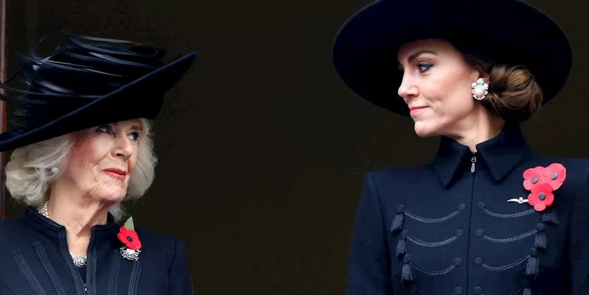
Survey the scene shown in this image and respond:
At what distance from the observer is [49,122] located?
8.44m

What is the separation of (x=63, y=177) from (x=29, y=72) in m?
0.37

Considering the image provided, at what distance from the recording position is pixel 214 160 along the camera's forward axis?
18.0 m

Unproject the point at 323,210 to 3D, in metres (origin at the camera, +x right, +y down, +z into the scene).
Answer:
(0.20, 0.44, 17.97)

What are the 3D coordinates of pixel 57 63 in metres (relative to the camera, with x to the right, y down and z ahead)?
(-0.78, -0.28, 8.48)

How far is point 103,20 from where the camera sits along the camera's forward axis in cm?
1727

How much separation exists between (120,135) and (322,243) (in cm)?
941

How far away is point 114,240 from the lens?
28.7 feet

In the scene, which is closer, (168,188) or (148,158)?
(148,158)

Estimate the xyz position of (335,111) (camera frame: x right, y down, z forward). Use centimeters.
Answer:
(28, -25, 1786)

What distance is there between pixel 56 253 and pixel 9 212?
8.47 metres

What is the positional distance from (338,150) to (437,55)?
31.4 feet

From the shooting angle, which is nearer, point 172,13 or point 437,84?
point 437,84

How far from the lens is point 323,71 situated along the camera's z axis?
706 inches

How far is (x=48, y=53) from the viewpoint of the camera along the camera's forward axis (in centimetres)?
1759

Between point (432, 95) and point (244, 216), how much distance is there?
32.6ft

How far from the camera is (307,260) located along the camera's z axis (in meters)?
18.0

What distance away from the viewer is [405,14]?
8346 millimetres

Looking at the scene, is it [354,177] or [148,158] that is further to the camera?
[354,177]

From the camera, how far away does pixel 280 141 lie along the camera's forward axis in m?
18.0

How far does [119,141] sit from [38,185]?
1.01 feet
